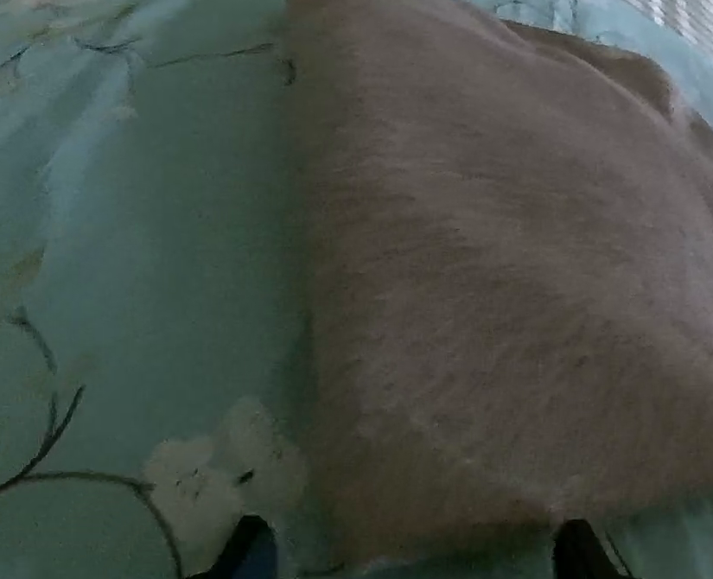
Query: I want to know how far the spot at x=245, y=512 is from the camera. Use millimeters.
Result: About 115 millimeters.
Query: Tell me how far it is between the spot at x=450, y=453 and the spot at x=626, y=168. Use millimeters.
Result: They're about 137 millimeters apart.
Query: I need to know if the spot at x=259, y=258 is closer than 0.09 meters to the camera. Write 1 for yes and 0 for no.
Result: 0
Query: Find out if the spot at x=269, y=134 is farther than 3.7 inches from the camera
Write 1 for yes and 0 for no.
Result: 1
